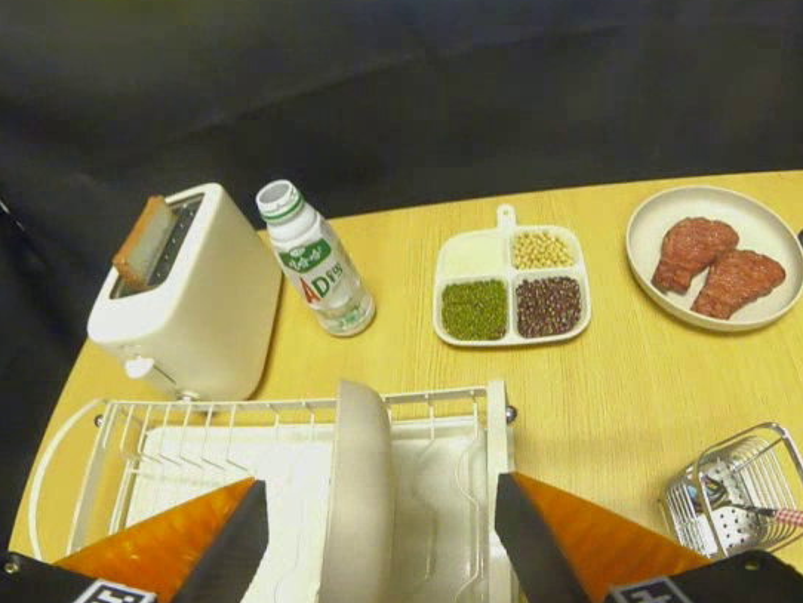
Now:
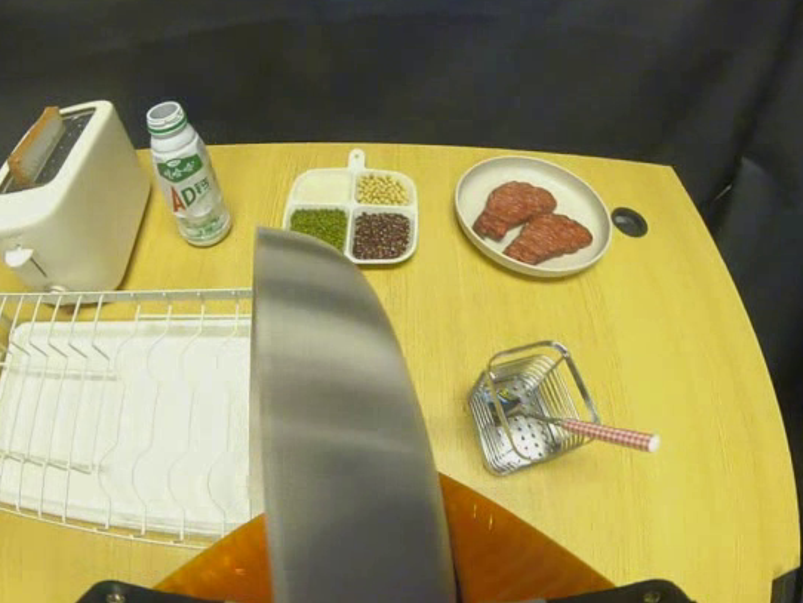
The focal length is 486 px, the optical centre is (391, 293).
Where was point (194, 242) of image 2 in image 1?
[336, 333]
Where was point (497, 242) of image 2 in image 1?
[681, 296]
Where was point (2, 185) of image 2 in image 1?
[114, 289]
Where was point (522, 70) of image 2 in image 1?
[661, 84]
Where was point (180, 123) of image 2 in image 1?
[295, 206]
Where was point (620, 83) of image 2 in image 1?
[761, 82]
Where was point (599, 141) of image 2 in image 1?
[756, 152]
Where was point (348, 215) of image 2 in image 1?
[507, 285]
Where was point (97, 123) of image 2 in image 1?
[207, 211]
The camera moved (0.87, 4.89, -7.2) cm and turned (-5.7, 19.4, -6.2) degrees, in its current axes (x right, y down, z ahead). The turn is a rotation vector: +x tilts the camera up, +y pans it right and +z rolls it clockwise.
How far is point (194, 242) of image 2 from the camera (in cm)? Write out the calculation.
In image 1: (336, 333)
Lens distortion: too large to triangulate
Estimated depth ≈ 53.3 cm
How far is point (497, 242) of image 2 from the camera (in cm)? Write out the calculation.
In image 1: (681, 296)
Lens distortion: too large to triangulate
Estimated depth ≈ 56.2 cm
